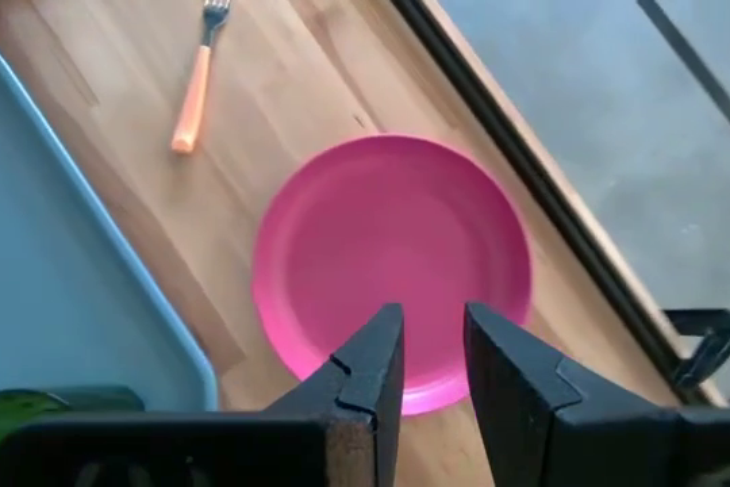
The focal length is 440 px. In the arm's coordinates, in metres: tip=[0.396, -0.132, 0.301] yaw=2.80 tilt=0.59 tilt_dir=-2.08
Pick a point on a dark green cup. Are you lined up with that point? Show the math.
Dark green cup: pixel (4, 410)
Where the gripper would land: (370, 334)
Offset right in the image ≈ -0.240 m
Offset up in the image ≈ -0.050 m
Image right, in the arm's axes = (cos(yaw), sin(yaw)) = (cos(2.80), sin(2.80)) = (-0.942, 0.335)
Image up, in the arm's axes = (-sin(yaw), cos(yaw)) = (-0.335, -0.942)
Move = offset right × image right + offset up × image up = -0.240 × (-0.942, 0.335) + (-0.050) × (-0.335, -0.942) = (0.243, -0.033) m
Goal = tip + move = (0.396, -0.132) + (0.243, -0.033) = (0.639, -0.165) m
Length of the move = √(0.243² + (-0.033)²) = 0.245 m
Lined up (within 0.02 m)? 0.245 ≥ 0.02, so no
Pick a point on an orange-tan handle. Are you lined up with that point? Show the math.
Orange-tan handle: pixel (185, 137)
Where the gripper would land: (370, 334)
Offset right in the image ≈ -0.178 m
Offset up in the image ≈ 0.180 m
Image right, in the arm's axes = (cos(yaw), sin(yaw)) = (cos(2.80), sin(2.80)) = (-0.942, 0.335)
Image up, in the arm's axes = (-sin(yaw), cos(yaw)) = (-0.335, -0.942)
Move = offset right × image right + offset up × image up = -0.178 × (-0.942, 0.335) + 0.180 × (-0.335, -0.942) = (0.107, -0.229) m
Goal = tip + move = (0.396, -0.132) + (0.107, -0.229) = (0.503, -0.361) m
Length of the move = √(0.107² + (-0.229)²) = 0.253 m
Lined up (within 0.02 m)? 0.253 ≥ 0.02, so no
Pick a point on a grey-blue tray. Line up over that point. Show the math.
Grey-blue tray: pixel (68, 322)
Where the gripper would land: (370, 334)
Offset right in the image ≈ -0.261 m
Offset up in the image ≈ 0.008 m
Image right, in the arm's axes = (cos(yaw), sin(yaw)) = (cos(2.80), sin(2.80)) = (-0.942, 0.335)
Image up, in the arm's axes = (-sin(yaw), cos(yaw)) = (-0.335, -0.942)
Move = offset right × image right + offset up × image up = -0.261 × (-0.942, 0.335) + 0.008 × (-0.335, -0.942) = (0.243, -0.095) m
Goal = tip + move = (0.396, -0.132) + (0.243, -0.095) = (0.639, -0.227) m
Length of the move = √(0.243² + (-0.095)²) = 0.261 m
Lined up before the move (within 0.02 m)? 0.261 ≥ 0.02, so no
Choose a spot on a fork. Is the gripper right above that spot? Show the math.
Fork: pixel (196, 89)
Where the gripper would land: (370, 334)
Offset right in the image ≈ -0.174 m
Offset up in the image ≈ 0.231 m
Image right, in the arm's axes = (cos(yaw), sin(yaw)) = (cos(2.80), sin(2.80)) = (-0.942, 0.335)
Image up, in the arm's axes = (-sin(yaw), cos(yaw)) = (-0.335, -0.942)
Move = offset right × image right + offset up × image up = -0.174 × (-0.942, 0.335) + 0.231 × (-0.335, -0.942) = (0.087, -0.276) m
Goal = tip + move = (0.396, -0.132) + (0.087, -0.276) = (0.483, -0.408) m
Length of the move = √(0.087² + (-0.276)²) = 0.289 m
Lined up (within 0.02 m)? 0.289 ≥ 0.02, so no
